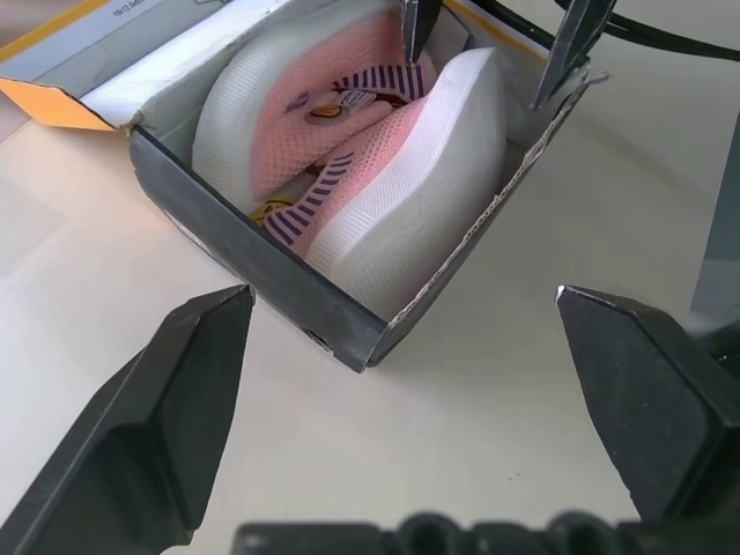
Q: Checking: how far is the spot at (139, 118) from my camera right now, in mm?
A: 171 millimeters
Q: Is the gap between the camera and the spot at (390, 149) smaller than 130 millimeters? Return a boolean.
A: false
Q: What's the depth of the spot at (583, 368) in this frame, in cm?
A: 9.2 centimeters
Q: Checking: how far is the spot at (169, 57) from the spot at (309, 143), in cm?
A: 7.0 centimeters
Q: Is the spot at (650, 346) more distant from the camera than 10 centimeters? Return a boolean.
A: false
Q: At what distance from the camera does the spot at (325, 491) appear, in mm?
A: 185 millimeters
